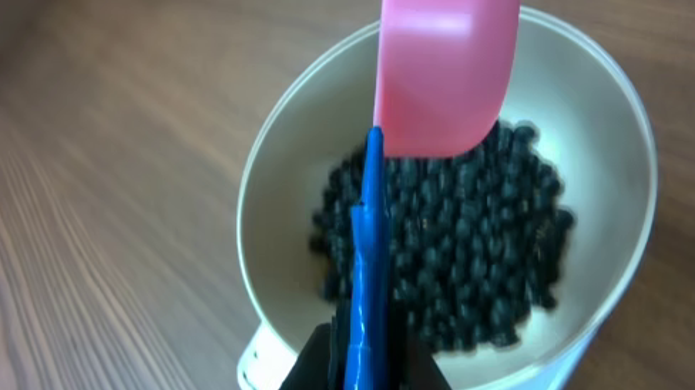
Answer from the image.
The side-to-side move that centers the gripper on the bowl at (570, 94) is 0.084 m to the right.
For the fingertips to be even with the bowl, the arm must advance 0.120 m.
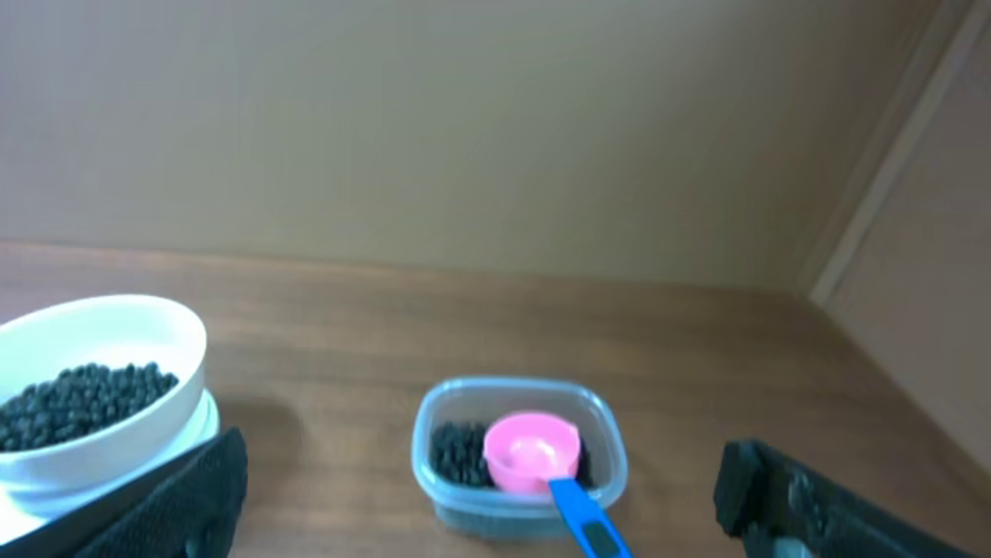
The side-to-side move that centers the gripper on the pink scoop is 0.032 m to the right.
For the fingertips to be even with the blue handle, the arm must advance 0.145 m.
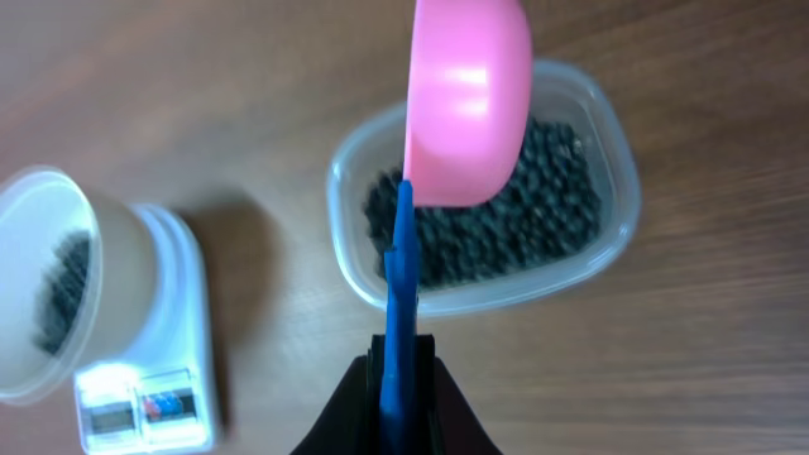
The side-to-side move that centers the gripper on the pink scoop is 0.020 m to the right.
For the fingertips to be even with the scale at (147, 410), the arm must advance 0.177 m.
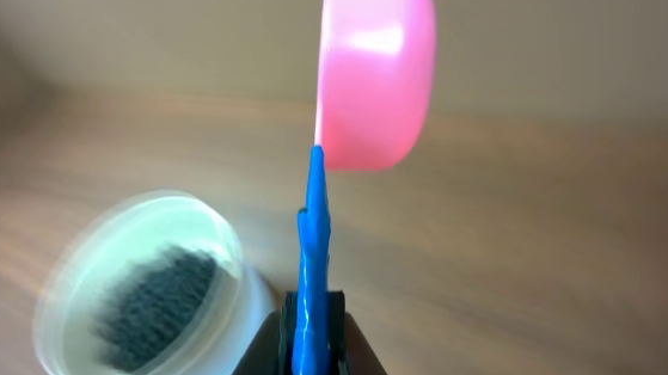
The side-to-side move that centers the gripper on the pink scoop is 0.020 m to the right.
For the fingertips to be even with the pink scoop, the arm must advance 0.059 m.
